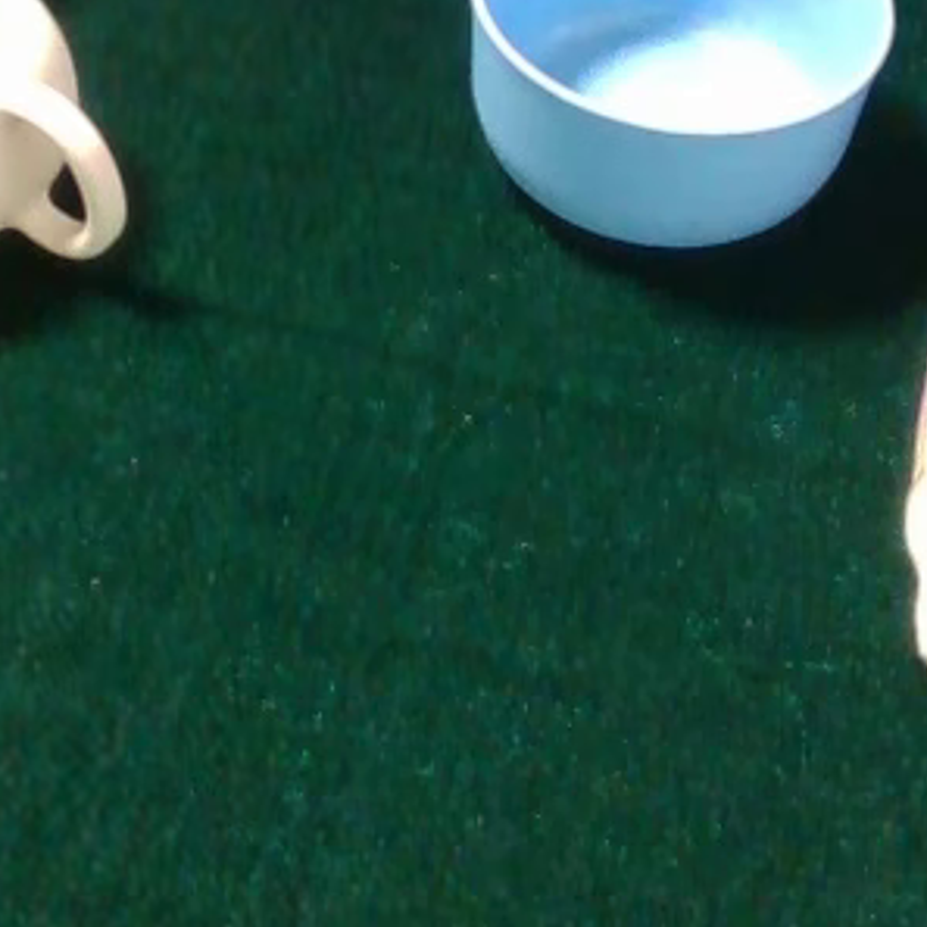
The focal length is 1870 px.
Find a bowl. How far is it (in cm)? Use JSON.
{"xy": [685, 26], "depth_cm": 56.7}
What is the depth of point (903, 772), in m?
0.410
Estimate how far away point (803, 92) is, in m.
0.548
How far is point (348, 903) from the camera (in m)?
0.381
